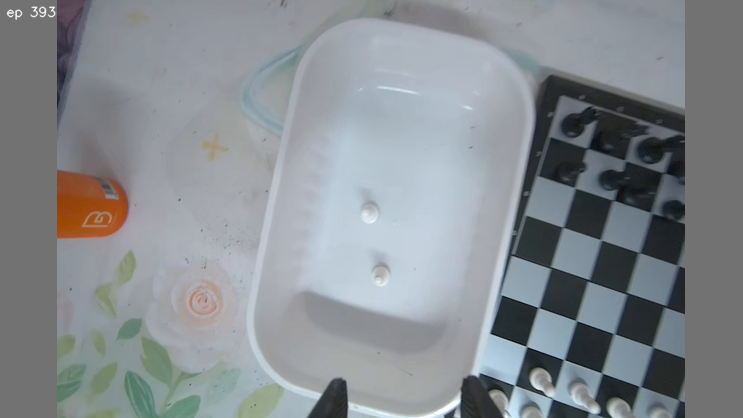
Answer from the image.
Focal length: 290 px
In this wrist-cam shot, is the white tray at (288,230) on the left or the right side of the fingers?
Left for the white tray at (288,230).
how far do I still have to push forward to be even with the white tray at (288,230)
Approximately 14.3 cm.
